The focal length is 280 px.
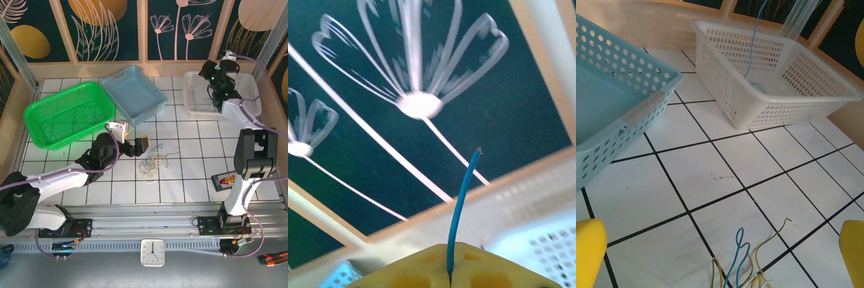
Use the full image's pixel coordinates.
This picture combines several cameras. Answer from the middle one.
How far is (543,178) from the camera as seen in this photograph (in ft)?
1.10

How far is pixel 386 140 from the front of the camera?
1.016ft

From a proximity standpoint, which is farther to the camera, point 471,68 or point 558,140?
point 558,140

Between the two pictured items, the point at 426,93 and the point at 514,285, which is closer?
the point at 514,285

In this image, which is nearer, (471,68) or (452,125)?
(471,68)

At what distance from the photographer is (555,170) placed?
1.073 feet

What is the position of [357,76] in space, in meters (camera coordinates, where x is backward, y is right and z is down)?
(-0.267, -0.069, -0.062)

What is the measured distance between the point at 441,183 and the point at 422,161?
0.04m

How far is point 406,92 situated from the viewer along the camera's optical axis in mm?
276

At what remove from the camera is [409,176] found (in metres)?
0.34

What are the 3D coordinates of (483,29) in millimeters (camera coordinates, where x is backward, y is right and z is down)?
(-239, 44, -97)

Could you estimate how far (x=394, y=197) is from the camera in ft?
1.19

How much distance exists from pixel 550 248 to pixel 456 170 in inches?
5.19

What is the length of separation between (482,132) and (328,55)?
0.17 m

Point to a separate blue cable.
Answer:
[461,199]

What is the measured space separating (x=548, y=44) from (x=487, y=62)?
2.13 inches

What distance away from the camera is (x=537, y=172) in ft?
1.08

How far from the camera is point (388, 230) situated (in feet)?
1.31
